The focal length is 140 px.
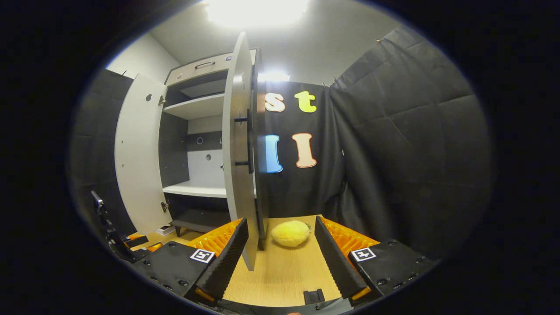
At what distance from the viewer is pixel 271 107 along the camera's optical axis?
3.555ft

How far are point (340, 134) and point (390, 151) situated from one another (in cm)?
53.4

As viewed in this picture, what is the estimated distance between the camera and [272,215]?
1012mm

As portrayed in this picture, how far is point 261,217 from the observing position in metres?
0.488

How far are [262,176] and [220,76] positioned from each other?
60.4cm

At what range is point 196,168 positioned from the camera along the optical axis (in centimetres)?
78.9

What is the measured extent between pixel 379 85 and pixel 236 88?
0.793m

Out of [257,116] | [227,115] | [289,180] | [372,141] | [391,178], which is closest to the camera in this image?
[227,115]

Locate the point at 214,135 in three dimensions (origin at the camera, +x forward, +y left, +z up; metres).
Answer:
(0.779, 0.402, 0.170)

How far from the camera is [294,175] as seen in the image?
3.428 feet

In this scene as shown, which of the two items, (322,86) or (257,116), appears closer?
(257,116)

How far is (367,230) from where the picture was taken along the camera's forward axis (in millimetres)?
686

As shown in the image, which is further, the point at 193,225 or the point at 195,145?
the point at 195,145

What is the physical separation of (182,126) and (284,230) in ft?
2.972

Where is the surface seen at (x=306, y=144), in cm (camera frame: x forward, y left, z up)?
(108.2, -20.9, 14.4)

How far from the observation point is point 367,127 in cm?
73.7

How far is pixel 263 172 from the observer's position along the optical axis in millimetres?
587
